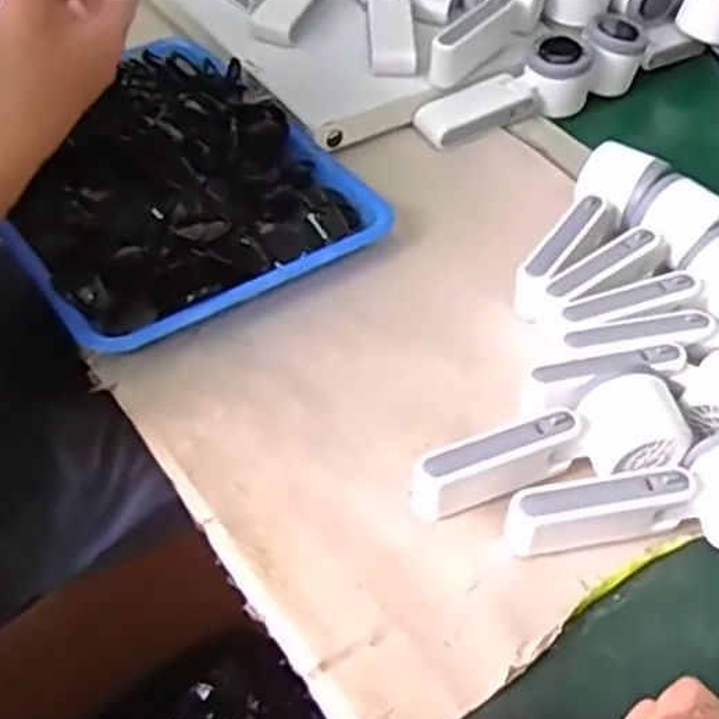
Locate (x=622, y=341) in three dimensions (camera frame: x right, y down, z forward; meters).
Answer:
(0.167, -0.011, 0.554)

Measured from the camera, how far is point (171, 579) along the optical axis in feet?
2.974

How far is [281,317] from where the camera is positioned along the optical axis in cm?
61.1

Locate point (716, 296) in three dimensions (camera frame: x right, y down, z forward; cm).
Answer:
(24.3, -4.2, 59.4)

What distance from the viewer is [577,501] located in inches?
18.59

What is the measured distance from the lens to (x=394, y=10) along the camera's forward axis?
80.6 centimetres

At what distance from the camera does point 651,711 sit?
414 millimetres

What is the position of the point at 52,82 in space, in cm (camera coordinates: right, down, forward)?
(-16.5, -14.8, 48.2)

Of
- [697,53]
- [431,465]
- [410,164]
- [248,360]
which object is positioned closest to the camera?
[431,465]

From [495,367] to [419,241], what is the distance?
5.29 inches

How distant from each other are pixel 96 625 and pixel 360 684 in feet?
1.687

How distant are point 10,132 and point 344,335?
237 mm

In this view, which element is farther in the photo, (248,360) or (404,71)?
(404,71)

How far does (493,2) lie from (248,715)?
2.569 ft

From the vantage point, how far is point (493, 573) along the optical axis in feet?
1.589

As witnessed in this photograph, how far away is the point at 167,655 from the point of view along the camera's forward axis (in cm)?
96.2

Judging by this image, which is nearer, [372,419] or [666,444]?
[666,444]

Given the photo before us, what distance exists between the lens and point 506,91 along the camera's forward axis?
2.558 ft

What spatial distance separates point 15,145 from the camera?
484 millimetres

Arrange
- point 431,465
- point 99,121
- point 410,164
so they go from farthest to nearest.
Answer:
1. point 410,164
2. point 99,121
3. point 431,465

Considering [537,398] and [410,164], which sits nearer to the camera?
[537,398]

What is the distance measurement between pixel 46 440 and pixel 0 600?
0.426 ft

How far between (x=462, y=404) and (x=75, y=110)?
0.951 feet
